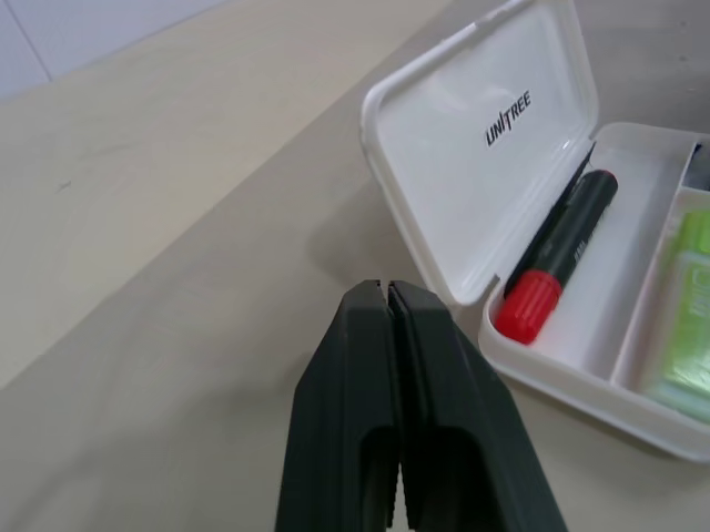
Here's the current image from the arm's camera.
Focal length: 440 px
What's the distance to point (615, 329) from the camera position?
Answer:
175 millimeters
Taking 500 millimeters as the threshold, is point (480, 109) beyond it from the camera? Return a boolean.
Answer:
false
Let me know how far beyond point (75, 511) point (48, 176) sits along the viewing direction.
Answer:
185 millimeters
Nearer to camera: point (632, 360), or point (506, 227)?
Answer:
point (632, 360)
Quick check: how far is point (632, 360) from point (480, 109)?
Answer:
118 millimeters
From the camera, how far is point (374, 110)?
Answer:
134 millimeters
